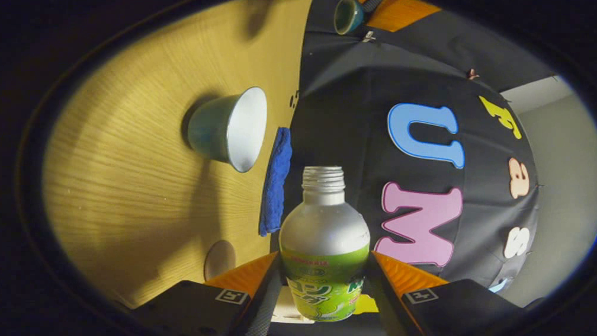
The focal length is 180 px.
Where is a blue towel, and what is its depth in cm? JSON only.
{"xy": [272, 198], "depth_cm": 44.2}
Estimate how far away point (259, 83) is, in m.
0.230
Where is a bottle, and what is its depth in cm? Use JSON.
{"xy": [325, 238], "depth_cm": 10.7}
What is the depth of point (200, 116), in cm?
9.3
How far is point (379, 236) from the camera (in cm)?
54.1
